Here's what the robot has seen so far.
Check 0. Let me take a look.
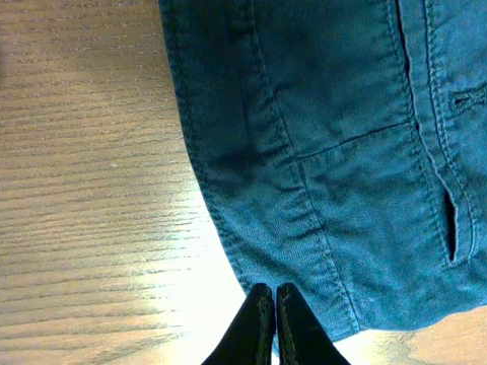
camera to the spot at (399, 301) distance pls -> 14.6 centimetres
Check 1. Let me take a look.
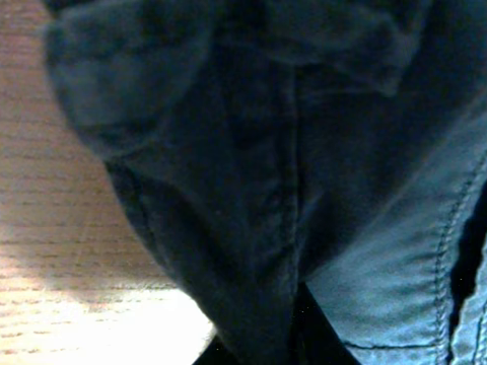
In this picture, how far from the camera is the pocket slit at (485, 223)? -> 8.7 centimetres
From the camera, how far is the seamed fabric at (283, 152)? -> 8.0 centimetres
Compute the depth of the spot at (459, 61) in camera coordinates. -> 7.5 centimetres
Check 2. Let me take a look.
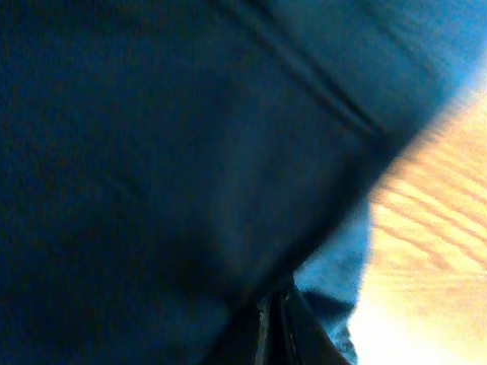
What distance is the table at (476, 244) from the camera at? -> 27.6 centimetres
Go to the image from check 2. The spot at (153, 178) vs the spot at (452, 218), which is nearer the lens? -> the spot at (153, 178)
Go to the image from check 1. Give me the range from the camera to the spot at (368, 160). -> 8.1 centimetres
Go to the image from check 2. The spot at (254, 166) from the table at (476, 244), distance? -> 24.4 centimetres
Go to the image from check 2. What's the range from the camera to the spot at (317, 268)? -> 18.5 centimetres
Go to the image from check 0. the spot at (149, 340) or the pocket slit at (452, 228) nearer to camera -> the pocket slit at (452, 228)
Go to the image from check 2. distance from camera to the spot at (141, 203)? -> 13.7 centimetres
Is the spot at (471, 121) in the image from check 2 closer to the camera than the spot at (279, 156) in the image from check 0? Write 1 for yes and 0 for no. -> 0
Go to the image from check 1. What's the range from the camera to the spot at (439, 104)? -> 7.8 centimetres
